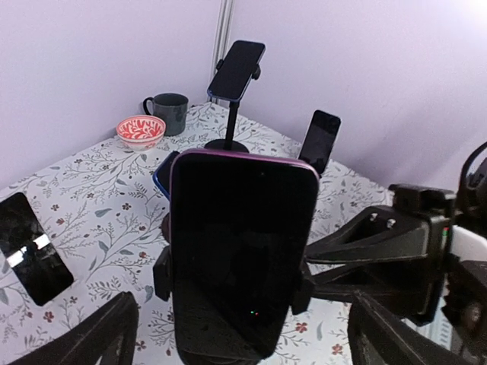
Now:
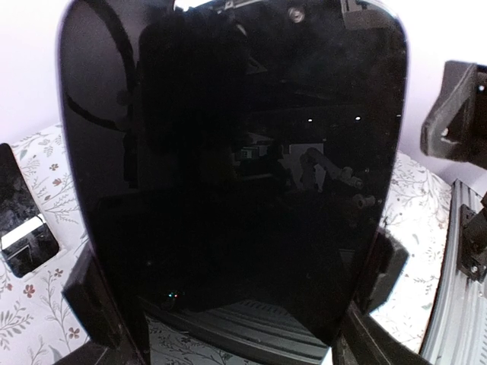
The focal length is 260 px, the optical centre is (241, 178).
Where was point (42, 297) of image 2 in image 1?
[61, 321]
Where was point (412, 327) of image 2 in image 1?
hidden
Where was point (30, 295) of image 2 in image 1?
[50, 320]
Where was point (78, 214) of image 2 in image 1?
[84, 249]
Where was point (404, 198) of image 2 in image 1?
hidden
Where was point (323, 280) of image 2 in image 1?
[266, 285]
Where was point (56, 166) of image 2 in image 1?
[57, 206]
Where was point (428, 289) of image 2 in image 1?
hidden
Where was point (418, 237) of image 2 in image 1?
hidden
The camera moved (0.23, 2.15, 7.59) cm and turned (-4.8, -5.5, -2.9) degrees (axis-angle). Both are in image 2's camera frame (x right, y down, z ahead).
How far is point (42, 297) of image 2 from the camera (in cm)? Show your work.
Match in image 1: (61, 321)
Lens distortion: too large to triangulate
Estimated depth ≈ 20.9 cm
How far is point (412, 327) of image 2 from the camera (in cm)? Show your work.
Match in image 1: hidden, so can't triangulate
Estimated depth ≈ 24.4 cm
